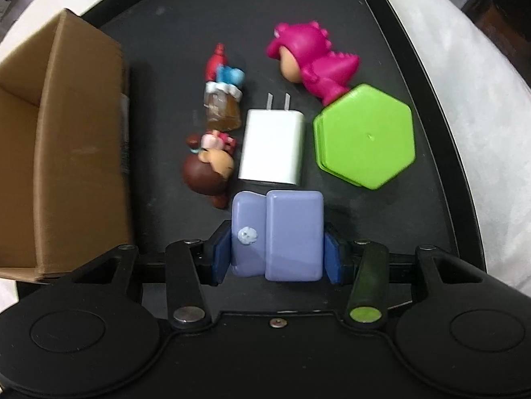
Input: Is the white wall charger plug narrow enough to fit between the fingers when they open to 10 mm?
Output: No.
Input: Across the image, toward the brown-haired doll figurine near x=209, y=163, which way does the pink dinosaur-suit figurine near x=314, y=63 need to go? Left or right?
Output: Left.
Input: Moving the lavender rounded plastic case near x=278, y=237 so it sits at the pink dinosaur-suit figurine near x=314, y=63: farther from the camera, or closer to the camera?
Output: Farther.
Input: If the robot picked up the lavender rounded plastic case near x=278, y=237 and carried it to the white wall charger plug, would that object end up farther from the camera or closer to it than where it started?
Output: Farther.
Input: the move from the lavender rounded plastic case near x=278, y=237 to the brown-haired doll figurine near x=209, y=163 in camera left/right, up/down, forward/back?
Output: Left by 41 mm / up by 30 mm / forward by 62 mm.
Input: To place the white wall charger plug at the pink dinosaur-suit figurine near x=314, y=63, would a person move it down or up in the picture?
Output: Up.
